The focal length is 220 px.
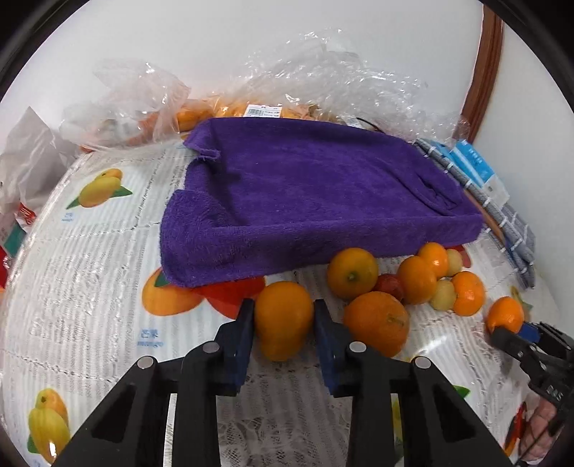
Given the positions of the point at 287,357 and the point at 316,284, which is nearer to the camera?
the point at 287,357

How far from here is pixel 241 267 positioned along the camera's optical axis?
0.424ft

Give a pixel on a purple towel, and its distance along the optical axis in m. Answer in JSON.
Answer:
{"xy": [309, 205], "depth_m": 0.191}

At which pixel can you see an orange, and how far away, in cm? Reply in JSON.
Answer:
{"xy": [283, 320], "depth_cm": 10.0}

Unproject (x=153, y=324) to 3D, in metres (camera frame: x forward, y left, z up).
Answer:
(0.110, 0.077, -0.045)

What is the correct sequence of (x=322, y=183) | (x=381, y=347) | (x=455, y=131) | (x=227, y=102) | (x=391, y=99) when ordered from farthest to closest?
(x=455, y=131) → (x=391, y=99) → (x=227, y=102) → (x=322, y=183) → (x=381, y=347)

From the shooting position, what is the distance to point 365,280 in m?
0.123

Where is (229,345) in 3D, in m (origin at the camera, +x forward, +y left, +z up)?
(0.080, 0.021, -0.038)

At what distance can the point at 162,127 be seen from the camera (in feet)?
0.682

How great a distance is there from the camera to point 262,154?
244 mm

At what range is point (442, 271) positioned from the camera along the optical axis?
14.7 cm

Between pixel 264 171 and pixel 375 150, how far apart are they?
205mm

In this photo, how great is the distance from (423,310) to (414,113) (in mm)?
502

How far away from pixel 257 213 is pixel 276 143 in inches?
5.45

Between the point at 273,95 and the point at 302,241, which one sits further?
the point at 273,95

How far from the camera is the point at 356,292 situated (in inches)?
4.89

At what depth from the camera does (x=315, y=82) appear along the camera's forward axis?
0.327 m

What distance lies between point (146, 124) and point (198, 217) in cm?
20.8

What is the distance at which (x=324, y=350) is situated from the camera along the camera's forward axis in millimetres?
85
